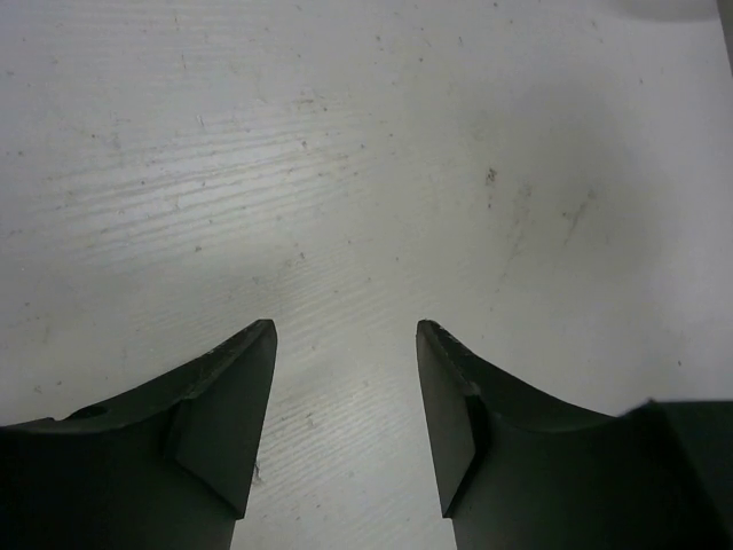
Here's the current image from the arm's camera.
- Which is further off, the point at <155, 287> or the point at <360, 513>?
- the point at <360, 513>
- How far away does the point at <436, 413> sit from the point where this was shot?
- 11.9 centimeters
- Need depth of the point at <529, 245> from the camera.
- 27.4 centimeters
